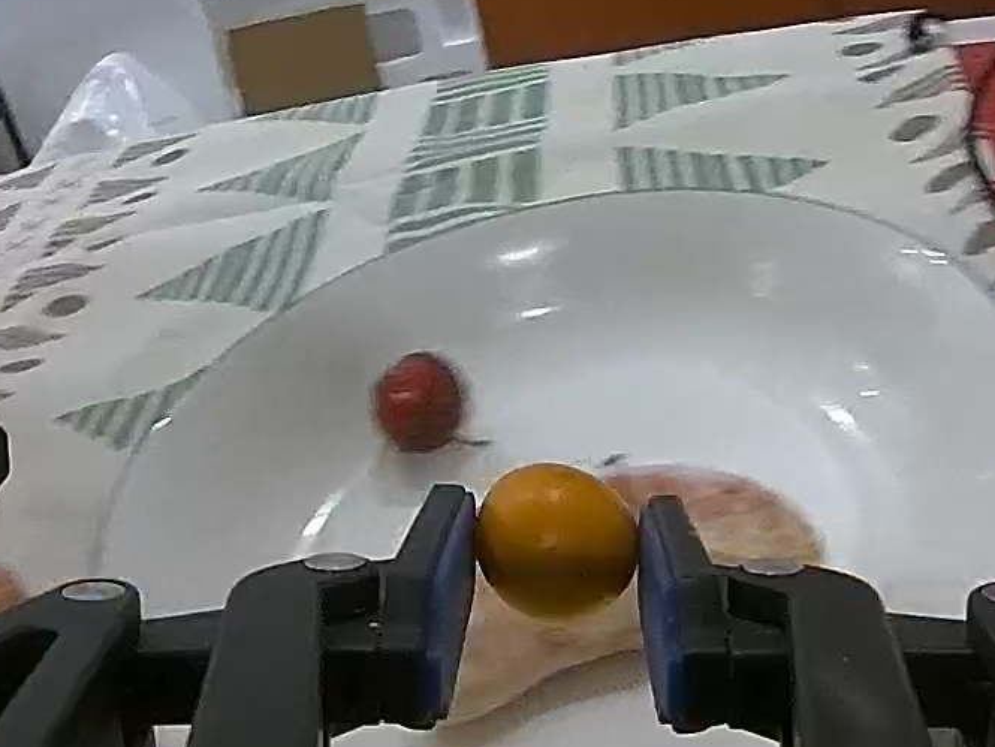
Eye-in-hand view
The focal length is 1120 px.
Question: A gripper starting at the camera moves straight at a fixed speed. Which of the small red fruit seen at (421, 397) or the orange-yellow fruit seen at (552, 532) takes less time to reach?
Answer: the orange-yellow fruit

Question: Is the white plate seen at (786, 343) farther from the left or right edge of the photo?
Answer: left

